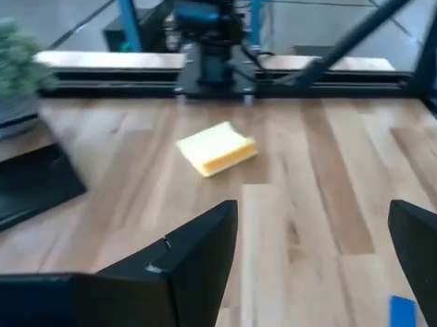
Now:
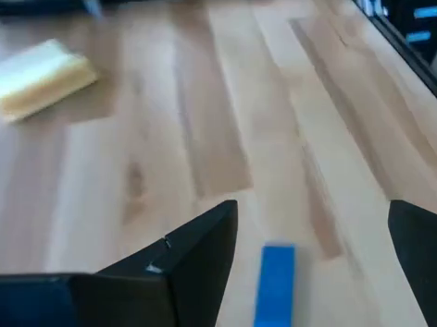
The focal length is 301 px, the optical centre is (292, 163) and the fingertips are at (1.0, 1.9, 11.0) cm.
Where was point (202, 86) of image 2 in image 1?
[331, 172]
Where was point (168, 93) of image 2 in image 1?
[307, 173]
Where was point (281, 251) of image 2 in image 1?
[405, 305]
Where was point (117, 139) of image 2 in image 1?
[276, 200]
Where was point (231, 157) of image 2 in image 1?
[358, 229]
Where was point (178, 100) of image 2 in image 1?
[315, 179]
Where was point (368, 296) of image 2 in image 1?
out of view
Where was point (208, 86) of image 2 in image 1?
[335, 174]
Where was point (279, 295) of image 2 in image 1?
out of view
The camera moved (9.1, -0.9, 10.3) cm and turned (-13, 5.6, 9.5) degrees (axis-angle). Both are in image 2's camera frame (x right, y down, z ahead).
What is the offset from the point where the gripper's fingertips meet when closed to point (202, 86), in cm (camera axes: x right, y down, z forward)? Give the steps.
Same point in image 1: (331, 172)
Lens distortion: small
Without the rotation = (331, 172) rotated by (13, -5.6, -9.5) degrees = (297, 99)
Disparity in x = 297 - 202 = 95 px
Pixels from centre = 297 - 292 = 5 px
Depth = (focal length · move right - pixels from centre · move ahead) / disparity = (301 · 9.1 - 5 · 10.3) / 95 = (2739.1 - 51.5) / 95 = 2687.6 / 95 = 28.3 cm
Right of the camera ≈ -8.6 cm
Down from the camera ≈ -7.3 cm
From the fingertips = (right, down, depth) - fingertips = (-8.6, -7.3, 28.3) - (1.0, 1.9, 11.0) = (-9.6, -9.2, 17.3) cm
Between the fingers? no
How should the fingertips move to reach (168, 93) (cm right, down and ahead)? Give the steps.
Same point in image 1: (307, 173)
Lens distortion: small
Without the rotation = (307, 173) rotated by (13, -5.6, -9.5) degrees = (273, 104)
Disparity in x = 273 - 168 = 105 px
Pixels from centre = 273 - 292 = -19 px
Depth = (focal length · move right - pixels from centre · move ahead) / disparity = (301 · 9.1 - (-19) · 10.3) / 105 = (2739.1 - (-195.7)) / 105 = 2934.8 / 105 = 28.0 cm
Right of the camera = (x - centre x) · depth / focal length = (168 - 292) · 28.0 / 301 = -11.5 cm
Down from the camera = (y - centre y) · depth / focal length = (93 - 163) · 28.0 / 301 = -6.5 cm
From the fingertips = (right, down, depth) - fingertips = (-11.5, -6.5, 28.0) - (1.0, 1.9, 11.0) = (-12.5, -8.4, 17.0) cm
Between the fingers? no
